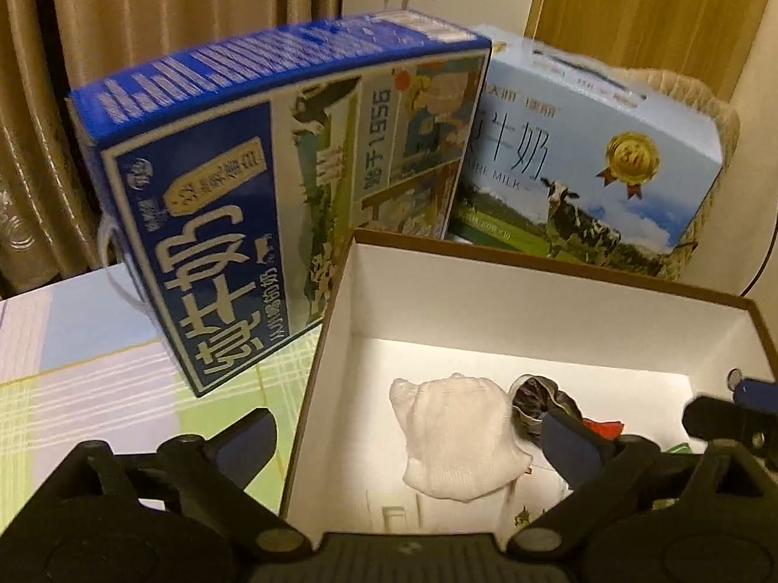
<question>I'd like to know the width of the white sock. Use centimeters.</question>
<answer>7.0</answer>
<question>Which is the more distant of the white sock and the gold seal at pixel <632, 154>?</question>
<answer>gold seal</answer>
